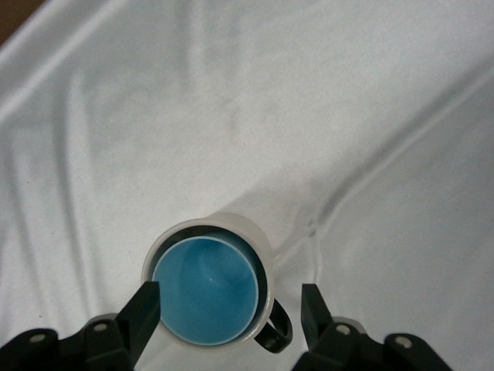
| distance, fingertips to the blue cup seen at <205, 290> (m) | 0.076 |
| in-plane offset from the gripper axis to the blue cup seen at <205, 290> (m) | left by 0.024, down by 0.023 |
